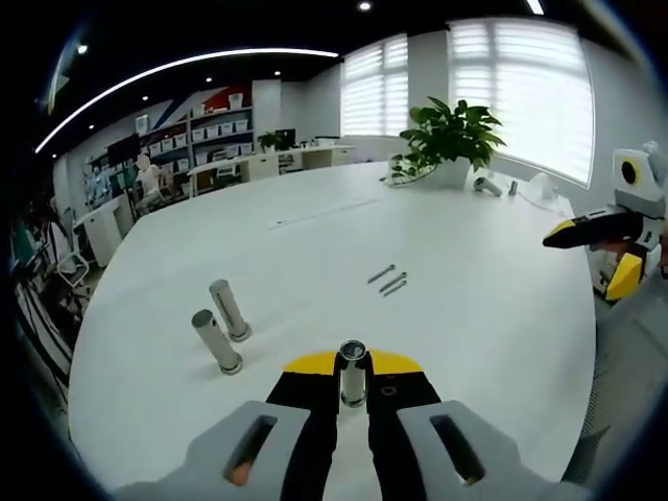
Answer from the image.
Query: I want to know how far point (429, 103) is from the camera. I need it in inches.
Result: About 85.1 in from the camera.
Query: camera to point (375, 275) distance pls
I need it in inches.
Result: 11.4 in, roughly.
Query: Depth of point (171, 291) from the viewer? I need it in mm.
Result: That's 248 mm.
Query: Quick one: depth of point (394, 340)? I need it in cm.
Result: The camera is 19.7 cm from point (394, 340).
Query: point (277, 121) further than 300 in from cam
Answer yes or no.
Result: no
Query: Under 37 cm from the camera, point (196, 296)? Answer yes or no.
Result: yes
